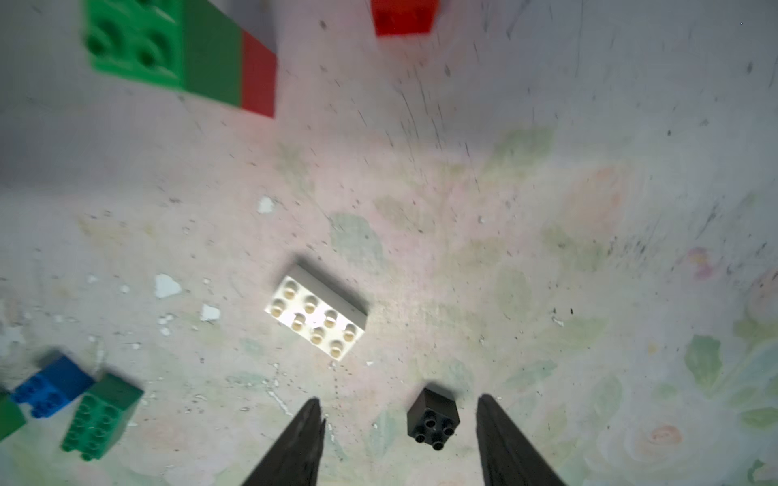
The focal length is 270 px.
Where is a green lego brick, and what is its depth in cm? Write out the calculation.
Pixel: (109, 402)
Edges: (81, 457), (121, 379)
Size in pixels = sqrt((121 - 81)^2 + (457 - 379)^2) = 88 px
Actual size: about 6.9 cm
Depth = focal length * actual size / size in pixels = 270 * 6.9 / 88 = 21.2 cm
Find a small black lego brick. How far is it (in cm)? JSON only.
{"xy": [433, 417], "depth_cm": 21.5}
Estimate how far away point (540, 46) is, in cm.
16.3
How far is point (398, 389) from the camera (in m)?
0.23
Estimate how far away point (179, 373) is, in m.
0.23
